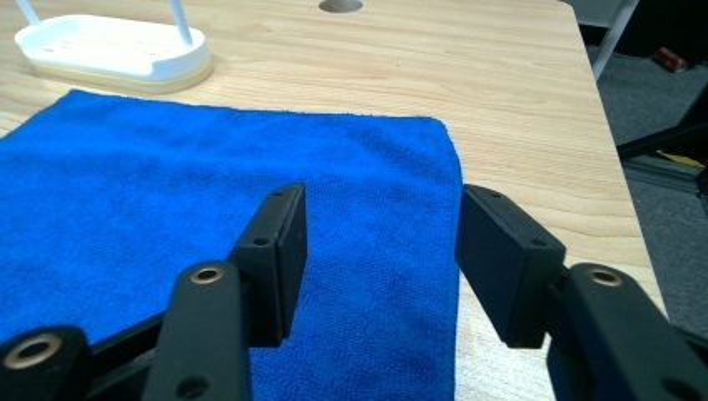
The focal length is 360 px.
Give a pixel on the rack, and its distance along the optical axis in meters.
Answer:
(107, 54), 0.303 meters

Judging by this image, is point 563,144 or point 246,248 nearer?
point 246,248

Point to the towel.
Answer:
(167, 182)

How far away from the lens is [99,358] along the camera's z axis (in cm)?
6.2

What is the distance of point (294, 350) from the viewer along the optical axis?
0.462 ft

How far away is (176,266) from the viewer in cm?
16.8

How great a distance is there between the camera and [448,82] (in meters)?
0.287

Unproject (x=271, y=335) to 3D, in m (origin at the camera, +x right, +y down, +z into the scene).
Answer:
(-0.018, 0.029, 0.078)

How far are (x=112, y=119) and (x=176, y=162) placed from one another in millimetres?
80

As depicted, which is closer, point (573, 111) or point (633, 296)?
point (633, 296)

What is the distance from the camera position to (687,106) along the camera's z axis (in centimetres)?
143.6

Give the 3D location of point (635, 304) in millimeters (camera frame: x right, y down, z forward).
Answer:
(46, 17, 59)

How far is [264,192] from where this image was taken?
19.7 cm

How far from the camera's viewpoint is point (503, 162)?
221mm

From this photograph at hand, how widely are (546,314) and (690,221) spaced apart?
1294 mm

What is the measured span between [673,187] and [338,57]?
1.250m

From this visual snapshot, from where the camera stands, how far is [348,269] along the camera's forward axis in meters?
0.165

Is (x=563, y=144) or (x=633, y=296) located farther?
(x=563, y=144)

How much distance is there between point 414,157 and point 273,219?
0.143 meters
